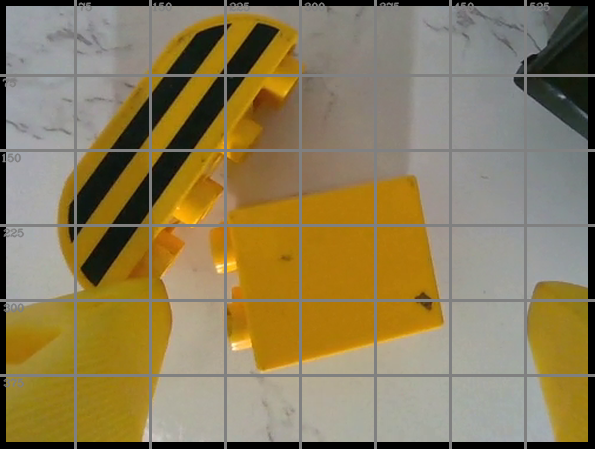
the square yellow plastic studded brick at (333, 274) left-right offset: 0.1 inches to the left
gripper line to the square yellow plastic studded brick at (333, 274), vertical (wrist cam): 0.3 inches up
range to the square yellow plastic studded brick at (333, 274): 3.6 inches
